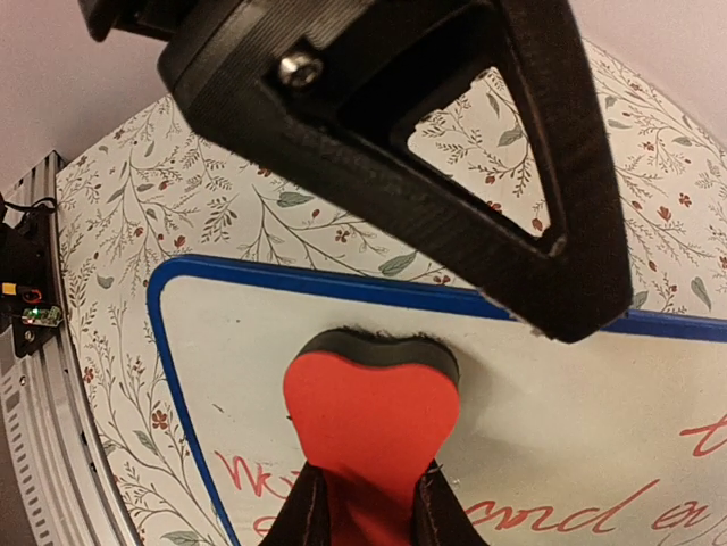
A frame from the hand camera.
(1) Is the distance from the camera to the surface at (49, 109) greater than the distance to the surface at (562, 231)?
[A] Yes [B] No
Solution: [A]
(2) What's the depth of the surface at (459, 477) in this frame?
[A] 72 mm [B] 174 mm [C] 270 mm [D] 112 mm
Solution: [D]
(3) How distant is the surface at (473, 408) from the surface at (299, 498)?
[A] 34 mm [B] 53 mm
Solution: [B]
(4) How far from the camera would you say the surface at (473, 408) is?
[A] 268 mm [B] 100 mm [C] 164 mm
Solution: [B]
